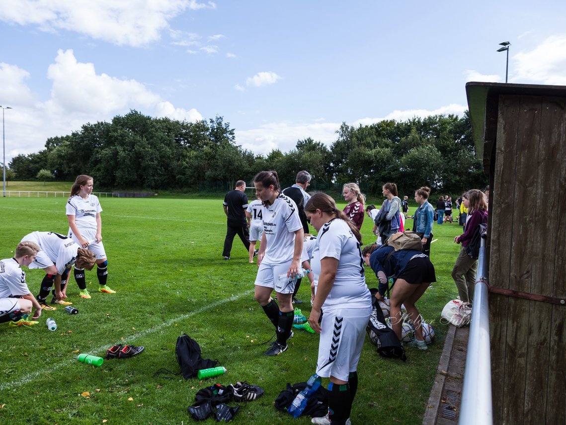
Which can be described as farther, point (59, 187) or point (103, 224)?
point (59, 187)

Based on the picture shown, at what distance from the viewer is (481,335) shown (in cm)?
174

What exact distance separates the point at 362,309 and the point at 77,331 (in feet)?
13.6

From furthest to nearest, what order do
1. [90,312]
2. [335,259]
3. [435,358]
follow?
[90,312], [435,358], [335,259]

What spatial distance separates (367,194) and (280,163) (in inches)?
554

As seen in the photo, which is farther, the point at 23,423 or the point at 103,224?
the point at 103,224

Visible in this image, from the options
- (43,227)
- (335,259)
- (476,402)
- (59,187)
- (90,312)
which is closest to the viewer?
(476,402)

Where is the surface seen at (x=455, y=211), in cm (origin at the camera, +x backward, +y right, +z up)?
(-3400, 1470, 11)

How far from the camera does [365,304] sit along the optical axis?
10.2 ft

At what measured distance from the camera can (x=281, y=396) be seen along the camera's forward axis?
366cm

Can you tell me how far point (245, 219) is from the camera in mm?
10309

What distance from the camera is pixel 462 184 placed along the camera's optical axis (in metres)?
46.4

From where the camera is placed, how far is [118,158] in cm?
6507

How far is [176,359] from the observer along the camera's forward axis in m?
4.51

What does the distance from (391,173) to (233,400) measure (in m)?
47.9

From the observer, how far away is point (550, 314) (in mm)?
3286

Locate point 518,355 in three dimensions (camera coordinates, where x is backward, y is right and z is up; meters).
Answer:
(-3.42, 2.00, -1.22)

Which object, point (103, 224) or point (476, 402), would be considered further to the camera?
point (103, 224)

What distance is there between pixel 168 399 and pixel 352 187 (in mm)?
5128

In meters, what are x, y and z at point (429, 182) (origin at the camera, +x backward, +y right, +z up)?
(-47.41, 17.41, 3.52)

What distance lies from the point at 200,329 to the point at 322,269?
312 cm

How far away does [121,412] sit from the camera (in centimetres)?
346

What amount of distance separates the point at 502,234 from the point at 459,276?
3.21m
